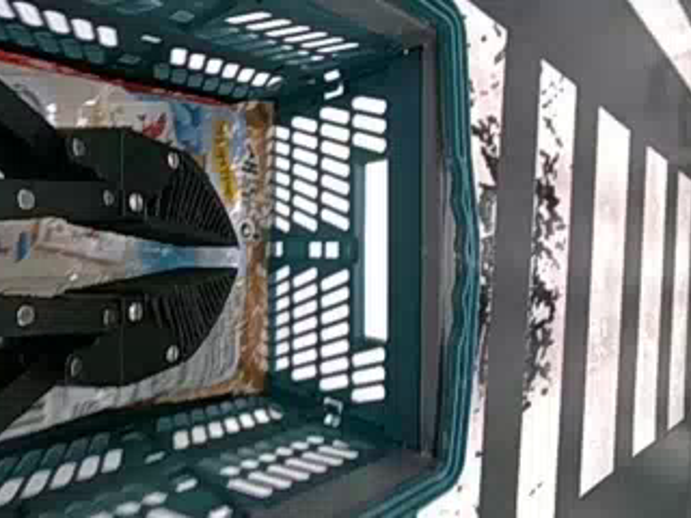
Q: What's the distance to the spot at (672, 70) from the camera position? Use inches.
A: The spot at (672, 70) sits about 143.1 in away.
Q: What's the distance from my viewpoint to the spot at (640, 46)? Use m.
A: 3.072 m or so.
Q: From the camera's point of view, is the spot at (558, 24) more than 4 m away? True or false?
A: false
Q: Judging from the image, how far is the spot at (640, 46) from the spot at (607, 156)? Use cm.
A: Best guess: 103.6 cm.
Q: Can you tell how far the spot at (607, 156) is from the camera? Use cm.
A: Maybe 270.3 cm.
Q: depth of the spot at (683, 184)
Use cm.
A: Roughly 394.1 cm from the viewpoint.
